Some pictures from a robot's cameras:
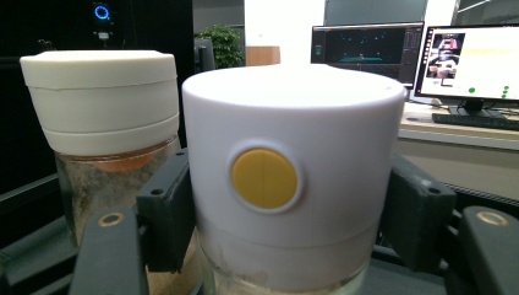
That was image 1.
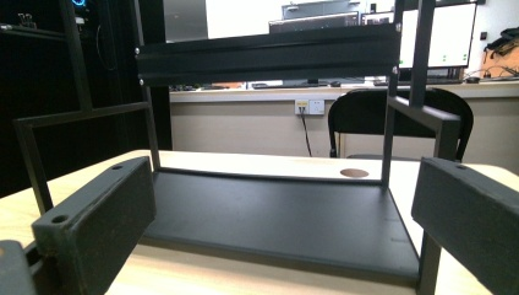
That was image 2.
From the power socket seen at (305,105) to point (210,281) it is 1.458 m.
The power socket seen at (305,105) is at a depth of 1.610 m.
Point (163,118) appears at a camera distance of 1.553 m.
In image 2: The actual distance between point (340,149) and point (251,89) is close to 0.727 m.
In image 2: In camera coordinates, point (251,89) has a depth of 1.846 m.
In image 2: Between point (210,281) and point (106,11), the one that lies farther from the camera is point (106,11).
